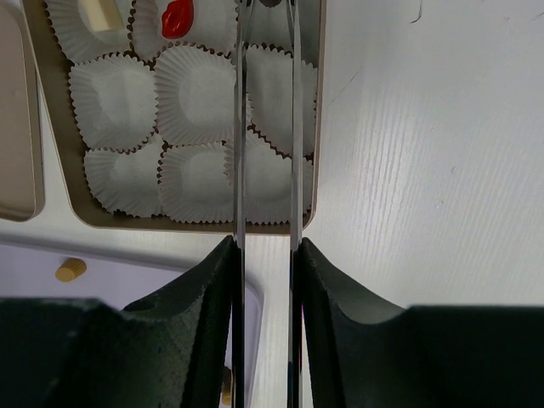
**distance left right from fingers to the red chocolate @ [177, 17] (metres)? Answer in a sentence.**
Taken left-right from the claw, the red chocolate @ [177, 17] is located 0.067 metres left.

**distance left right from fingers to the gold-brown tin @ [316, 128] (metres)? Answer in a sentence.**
Taken left-right from the claw, the gold-brown tin @ [316, 128] is located 0.032 metres right.

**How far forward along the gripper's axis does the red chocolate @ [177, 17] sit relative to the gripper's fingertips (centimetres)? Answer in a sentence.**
To be level with the red chocolate @ [177, 17], the gripper must still advance 17.3 centimetres.

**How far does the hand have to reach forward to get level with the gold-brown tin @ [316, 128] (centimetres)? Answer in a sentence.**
Along where the gripper points, the separation between its tips and the gold-brown tin @ [316, 128] is 10.7 centimetres.

